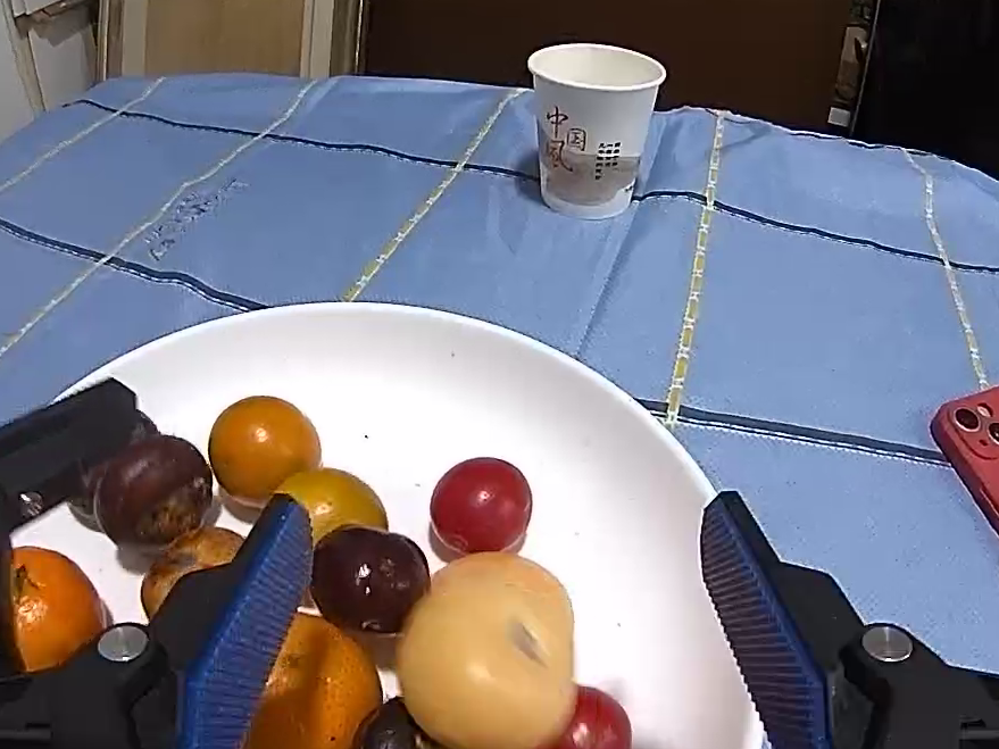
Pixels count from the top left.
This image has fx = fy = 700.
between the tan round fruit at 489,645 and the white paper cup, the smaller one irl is the tan round fruit.
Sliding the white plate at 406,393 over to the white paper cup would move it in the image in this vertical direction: up.
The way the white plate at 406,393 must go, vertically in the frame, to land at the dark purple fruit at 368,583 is down.
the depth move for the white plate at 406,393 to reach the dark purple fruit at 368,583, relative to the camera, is closer
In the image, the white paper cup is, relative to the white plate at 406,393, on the right.
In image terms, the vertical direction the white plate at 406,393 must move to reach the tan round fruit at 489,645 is down.
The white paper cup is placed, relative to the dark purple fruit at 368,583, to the right in this shot.
